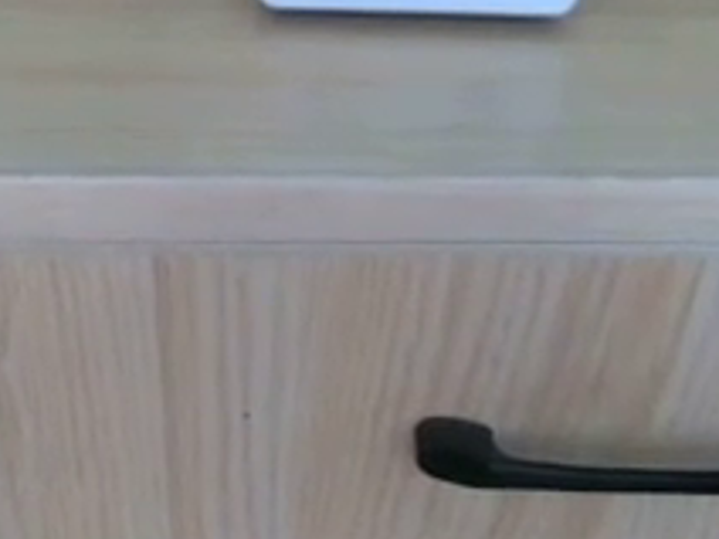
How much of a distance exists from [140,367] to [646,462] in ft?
0.452

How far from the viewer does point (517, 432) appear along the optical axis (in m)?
0.293

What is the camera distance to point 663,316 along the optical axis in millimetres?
273

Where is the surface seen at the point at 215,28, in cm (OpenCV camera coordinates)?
(-4.2, -6.7, 30.8)

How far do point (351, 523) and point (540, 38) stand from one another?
145mm

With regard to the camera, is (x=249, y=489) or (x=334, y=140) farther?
(x=249, y=489)

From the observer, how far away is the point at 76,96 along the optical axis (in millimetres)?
273

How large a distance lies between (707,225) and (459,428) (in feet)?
0.260

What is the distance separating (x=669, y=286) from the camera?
0.876 ft

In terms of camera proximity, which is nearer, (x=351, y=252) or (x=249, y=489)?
(x=351, y=252)

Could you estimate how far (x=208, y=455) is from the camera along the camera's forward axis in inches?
11.46

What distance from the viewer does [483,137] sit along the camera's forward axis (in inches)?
10.33

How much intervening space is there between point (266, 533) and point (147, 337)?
80 millimetres

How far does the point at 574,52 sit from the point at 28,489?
0.628 ft

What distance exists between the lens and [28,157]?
0.806ft

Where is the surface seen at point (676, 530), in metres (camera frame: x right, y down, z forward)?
(0.088, 0.075, 0.321)

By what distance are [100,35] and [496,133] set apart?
11.7cm

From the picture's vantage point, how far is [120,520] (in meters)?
0.305

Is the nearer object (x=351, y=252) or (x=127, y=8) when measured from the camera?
(x=351, y=252)

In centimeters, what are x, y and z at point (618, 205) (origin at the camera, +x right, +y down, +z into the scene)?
(5.6, -1.4, 25.2)

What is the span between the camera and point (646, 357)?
0.280 metres
